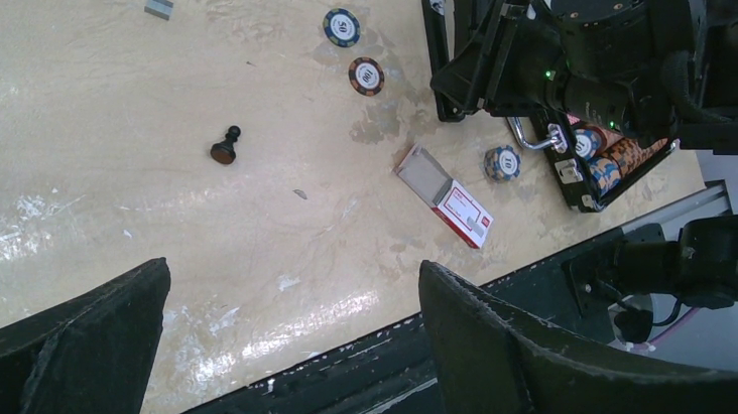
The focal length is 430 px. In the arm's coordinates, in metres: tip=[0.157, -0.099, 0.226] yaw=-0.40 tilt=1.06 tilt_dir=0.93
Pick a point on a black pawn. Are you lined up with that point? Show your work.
Black pawn: pixel (223, 153)
Going straight down, the gripper lands at: (198, 268)
Gap right in the picture ≈ 0.013 m
Gap up in the picture ≈ 0.091 m
Picture right, in the arm's axes = (cos(yaw), sin(yaw)) = (cos(-0.40), sin(-0.40)) = (0.921, -0.389)
Picture up, in the arm's axes = (-sin(yaw), cos(yaw)) = (0.389, 0.921)
Move = gap right × picture right + gap up × picture up = 0.013 × (0.921, -0.389) + 0.091 × (0.389, 0.921) = (0.047, 0.079) m
Goal = tip + move = (0.157, -0.099) + (0.047, 0.079) = (0.204, -0.020) m
Distance to move = √(0.047² + 0.079²) = 0.092 m
Lined up (within 0.02 m)? 0.092 ≥ 0.02, so no
